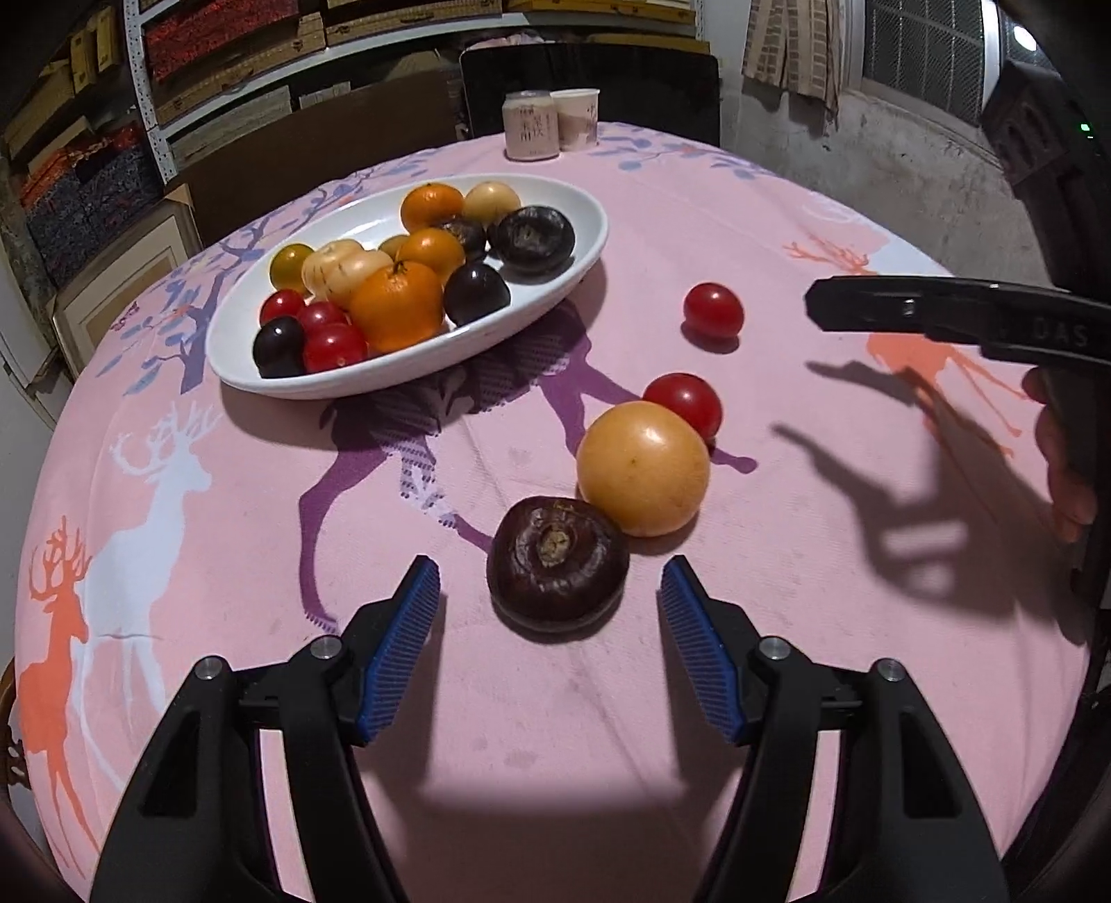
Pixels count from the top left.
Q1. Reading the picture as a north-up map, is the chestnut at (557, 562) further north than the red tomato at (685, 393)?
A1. no

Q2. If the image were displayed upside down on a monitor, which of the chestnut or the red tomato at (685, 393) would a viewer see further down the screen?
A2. the red tomato

